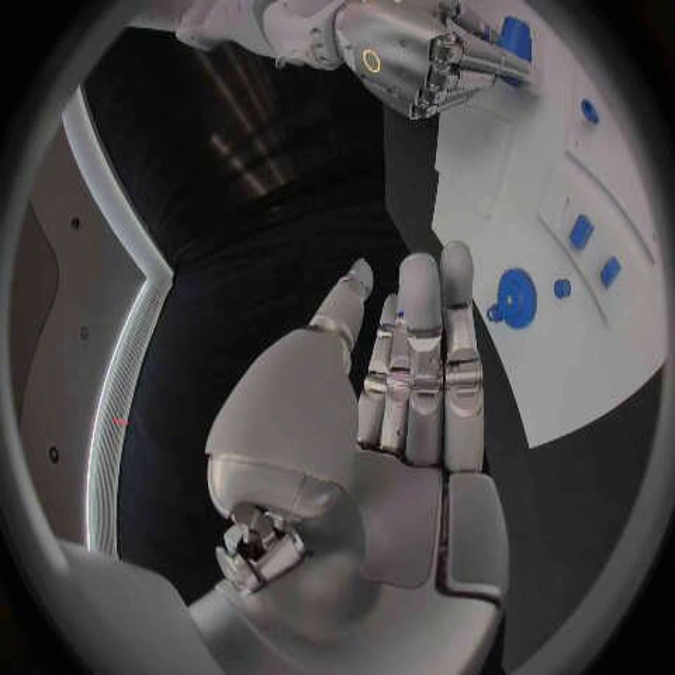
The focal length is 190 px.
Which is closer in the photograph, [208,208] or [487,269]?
[487,269]

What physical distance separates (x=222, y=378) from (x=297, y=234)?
2.690 ft

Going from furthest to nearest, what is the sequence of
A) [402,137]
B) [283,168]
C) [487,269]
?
[283,168] → [402,137] → [487,269]

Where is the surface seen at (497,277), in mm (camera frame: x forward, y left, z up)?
(205, -212, 68)

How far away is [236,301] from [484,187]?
3.841ft

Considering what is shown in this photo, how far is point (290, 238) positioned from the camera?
3.753 ft

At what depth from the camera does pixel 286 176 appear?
1.010 meters

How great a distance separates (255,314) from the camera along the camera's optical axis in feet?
3.122

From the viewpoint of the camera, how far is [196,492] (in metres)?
0.638

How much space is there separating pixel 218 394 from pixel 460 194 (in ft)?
3.456

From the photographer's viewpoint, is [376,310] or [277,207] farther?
[277,207]

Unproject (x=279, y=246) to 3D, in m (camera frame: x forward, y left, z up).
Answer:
(1.136, 0.395, 0.476)

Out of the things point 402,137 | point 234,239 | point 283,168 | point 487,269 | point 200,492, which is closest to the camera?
point 487,269

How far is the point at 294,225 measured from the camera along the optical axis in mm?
1193

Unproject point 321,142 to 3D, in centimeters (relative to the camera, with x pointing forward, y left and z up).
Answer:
(86.1, 11.1, 88.8)

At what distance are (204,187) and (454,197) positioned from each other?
1446 mm

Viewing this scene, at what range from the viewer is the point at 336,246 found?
1013 millimetres

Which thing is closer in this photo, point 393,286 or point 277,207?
point 393,286

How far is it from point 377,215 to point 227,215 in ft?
3.499

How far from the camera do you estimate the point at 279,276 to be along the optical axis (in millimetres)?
1022

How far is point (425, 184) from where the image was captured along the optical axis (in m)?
0.345

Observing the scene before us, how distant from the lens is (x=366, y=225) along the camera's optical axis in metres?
1.037

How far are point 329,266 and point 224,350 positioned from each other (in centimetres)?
66.3
